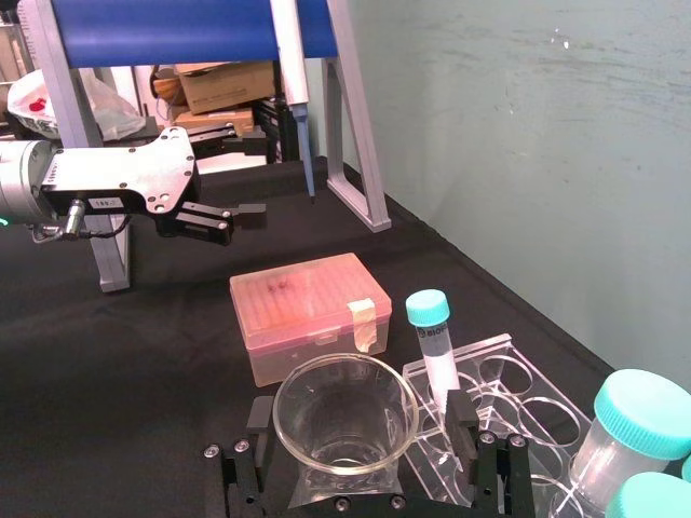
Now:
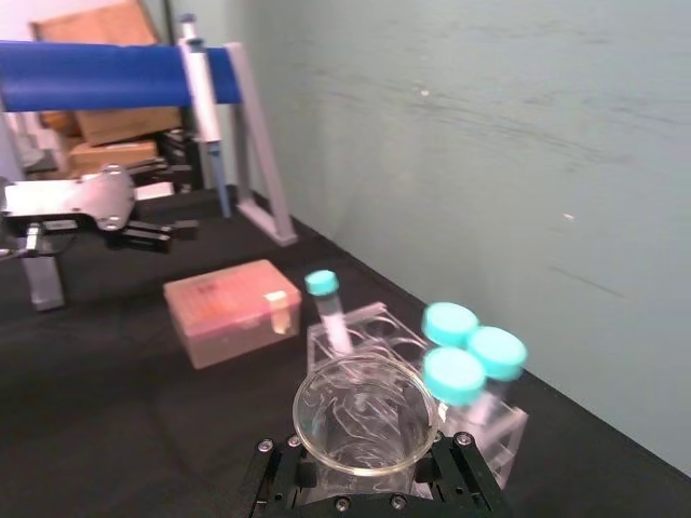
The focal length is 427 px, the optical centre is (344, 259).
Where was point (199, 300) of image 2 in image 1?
[267, 302]
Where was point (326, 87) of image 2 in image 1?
[437, 45]
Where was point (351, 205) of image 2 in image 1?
[456, 184]
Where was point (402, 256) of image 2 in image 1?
[514, 248]
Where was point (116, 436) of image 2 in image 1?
[153, 469]
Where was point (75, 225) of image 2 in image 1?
[121, 203]
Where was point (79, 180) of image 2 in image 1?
[132, 148]
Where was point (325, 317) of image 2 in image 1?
[429, 357]
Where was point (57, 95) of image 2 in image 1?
[125, 47]
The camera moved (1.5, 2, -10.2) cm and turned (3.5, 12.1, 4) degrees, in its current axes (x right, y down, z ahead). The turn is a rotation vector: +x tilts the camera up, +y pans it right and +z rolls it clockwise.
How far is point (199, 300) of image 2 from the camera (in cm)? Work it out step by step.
Match in image 1: (267, 302)
Lens distortion: small
Corrected for the turn = (267, 302) rotated by (-3.5, -12.1, -4) degrees = (172, 341)
Shift in y = 341 − 300 = 41 px
Pixels from centre = 341 − 259 = 82 px
Depth = (focal length × move down − pixels from centre × move ahead) ÷ shift = (427 × 2 − 82 × (-10.2)) ÷ 41 = (854 − (-836.4)) ÷ 41 = 1690.4 ÷ 41 = 41.2 cm
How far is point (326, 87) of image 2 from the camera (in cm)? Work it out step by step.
Match in image 1: (437, 45)
Lens distortion: small
Corrected for the turn = (437, 45) rotated by (-3.5, -12.1, -4) degrees = (331, 78)
Shift in y = 78 − 87 = -9 px, too small to triangulate
Depth by eye ≈ 98.6 cm
